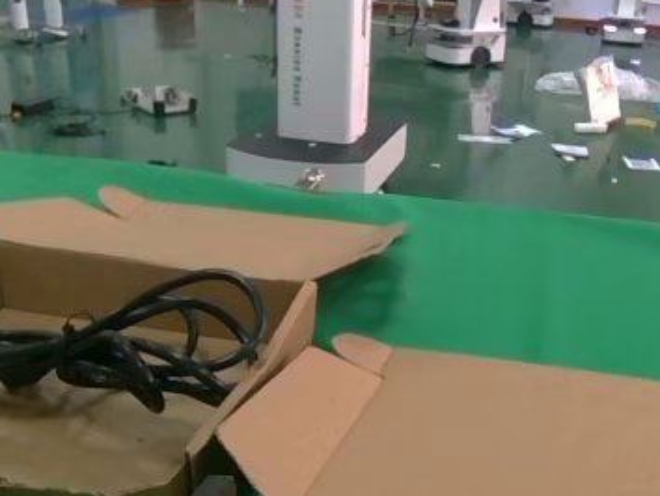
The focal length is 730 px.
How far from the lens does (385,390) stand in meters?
0.45

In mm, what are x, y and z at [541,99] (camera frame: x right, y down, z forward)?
(1384, -971, 4612)

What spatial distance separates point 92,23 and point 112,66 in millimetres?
1750

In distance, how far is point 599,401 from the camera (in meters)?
0.44

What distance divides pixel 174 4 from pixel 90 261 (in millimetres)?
7674

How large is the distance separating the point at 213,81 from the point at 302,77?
2460mm

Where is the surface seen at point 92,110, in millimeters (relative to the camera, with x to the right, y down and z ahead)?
(-1301, -766, 4217)

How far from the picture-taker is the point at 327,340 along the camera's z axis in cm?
53.5

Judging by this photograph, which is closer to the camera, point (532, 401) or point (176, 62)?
point (532, 401)

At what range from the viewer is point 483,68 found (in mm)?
5532

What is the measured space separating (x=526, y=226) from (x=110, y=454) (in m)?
0.45

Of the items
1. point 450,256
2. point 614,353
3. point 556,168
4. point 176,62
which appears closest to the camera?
point 614,353

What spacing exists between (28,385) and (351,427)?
214 mm

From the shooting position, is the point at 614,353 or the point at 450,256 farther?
the point at 450,256

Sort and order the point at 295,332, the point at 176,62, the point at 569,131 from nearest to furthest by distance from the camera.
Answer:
the point at 295,332 < the point at 569,131 < the point at 176,62

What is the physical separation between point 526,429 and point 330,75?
7.571ft

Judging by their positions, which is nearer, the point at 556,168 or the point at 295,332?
the point at 295,332

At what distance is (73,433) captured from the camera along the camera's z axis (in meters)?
0.45

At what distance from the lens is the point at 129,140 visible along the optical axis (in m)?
3.78

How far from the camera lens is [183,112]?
422.1cm

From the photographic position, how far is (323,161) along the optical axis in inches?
99.09

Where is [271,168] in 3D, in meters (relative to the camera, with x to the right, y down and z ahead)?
(-0.195, -0.275, 2.552)

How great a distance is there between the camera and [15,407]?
469mm
